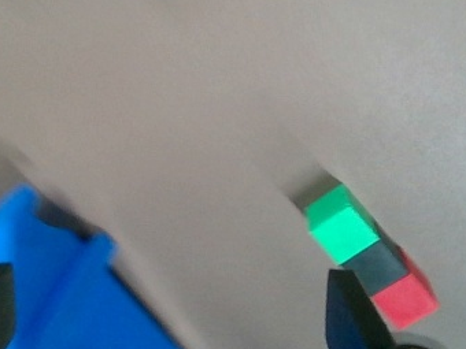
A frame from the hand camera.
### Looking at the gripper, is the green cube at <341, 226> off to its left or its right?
Right.

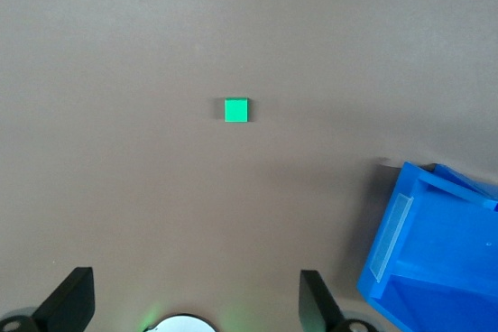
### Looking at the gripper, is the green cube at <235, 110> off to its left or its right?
Right.

